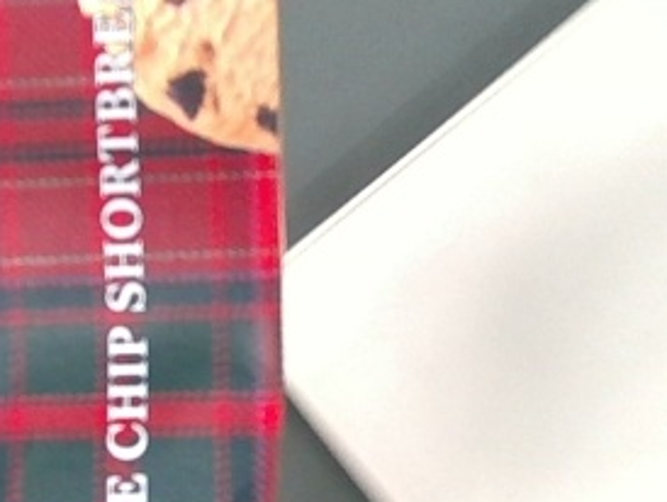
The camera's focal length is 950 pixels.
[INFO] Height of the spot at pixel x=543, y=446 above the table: 0.0 cm
